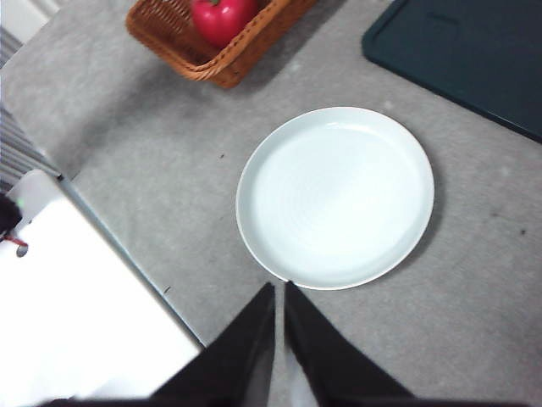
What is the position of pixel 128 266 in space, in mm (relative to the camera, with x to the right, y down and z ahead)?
(-168, 72, 431)

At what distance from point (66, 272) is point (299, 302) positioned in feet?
1.420

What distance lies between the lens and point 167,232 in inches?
16.73

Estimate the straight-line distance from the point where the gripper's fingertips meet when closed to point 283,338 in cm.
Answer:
23.5

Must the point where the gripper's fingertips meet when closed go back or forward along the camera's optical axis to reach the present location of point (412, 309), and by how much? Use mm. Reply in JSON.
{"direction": "forward", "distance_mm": 191}

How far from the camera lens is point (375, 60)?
0.413 m

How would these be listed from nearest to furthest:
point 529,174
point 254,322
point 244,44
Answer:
point 254,322 → point 529,174 → point 244,44

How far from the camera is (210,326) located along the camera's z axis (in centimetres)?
36.7

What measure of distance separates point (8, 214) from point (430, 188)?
506 millimetres

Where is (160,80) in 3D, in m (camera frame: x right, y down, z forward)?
(-0.160, -0.167, 0.525)

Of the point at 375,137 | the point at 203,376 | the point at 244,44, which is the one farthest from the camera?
the point at 244,44

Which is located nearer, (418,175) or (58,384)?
(418,175)

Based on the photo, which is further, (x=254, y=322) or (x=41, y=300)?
(x=41, y=300)

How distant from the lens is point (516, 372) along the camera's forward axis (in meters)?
0.276

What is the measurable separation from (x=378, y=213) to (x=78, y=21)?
24.17 inches

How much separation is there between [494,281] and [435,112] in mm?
166

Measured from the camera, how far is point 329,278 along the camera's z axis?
0.341 metres

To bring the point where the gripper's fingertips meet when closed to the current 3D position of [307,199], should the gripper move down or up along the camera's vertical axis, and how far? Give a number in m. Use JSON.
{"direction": "up", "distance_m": 0.032}

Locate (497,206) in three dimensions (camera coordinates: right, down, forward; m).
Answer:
(0.184, 0.003, 0.322)

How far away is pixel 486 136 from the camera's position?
0.347m

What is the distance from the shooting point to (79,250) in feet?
1.499

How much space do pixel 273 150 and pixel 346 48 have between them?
0.149 m

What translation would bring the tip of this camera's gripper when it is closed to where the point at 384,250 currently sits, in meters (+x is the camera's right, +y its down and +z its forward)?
(0.093, 0.013, 0.212)

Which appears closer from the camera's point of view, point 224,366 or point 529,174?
point 224,366

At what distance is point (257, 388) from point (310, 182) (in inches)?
12.08

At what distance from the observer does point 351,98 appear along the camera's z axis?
410 millimetres

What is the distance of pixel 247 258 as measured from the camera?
1.250 feet
